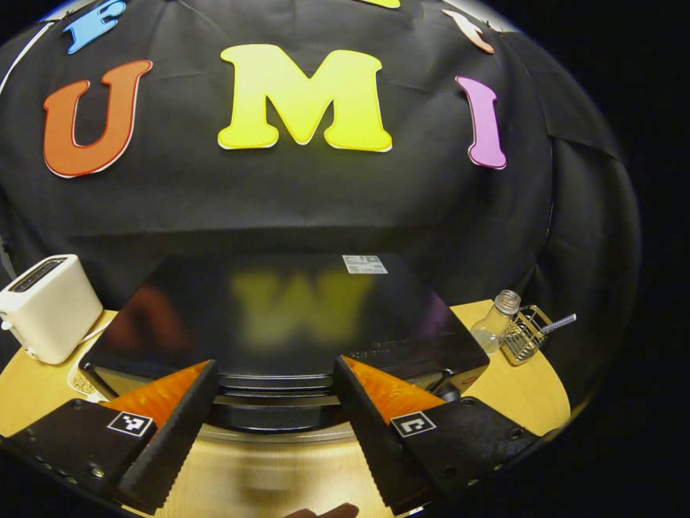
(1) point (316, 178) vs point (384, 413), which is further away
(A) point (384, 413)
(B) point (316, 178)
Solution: B
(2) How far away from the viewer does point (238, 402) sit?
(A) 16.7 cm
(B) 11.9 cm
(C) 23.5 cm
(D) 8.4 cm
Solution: B
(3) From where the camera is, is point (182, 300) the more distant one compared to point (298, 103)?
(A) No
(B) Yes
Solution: A
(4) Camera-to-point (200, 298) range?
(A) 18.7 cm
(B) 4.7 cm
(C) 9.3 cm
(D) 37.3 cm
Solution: A
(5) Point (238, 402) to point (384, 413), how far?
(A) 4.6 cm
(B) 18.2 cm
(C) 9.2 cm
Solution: C
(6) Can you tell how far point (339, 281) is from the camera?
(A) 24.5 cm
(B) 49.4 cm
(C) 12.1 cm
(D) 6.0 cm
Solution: A
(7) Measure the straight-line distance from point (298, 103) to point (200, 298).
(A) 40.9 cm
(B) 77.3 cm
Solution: A
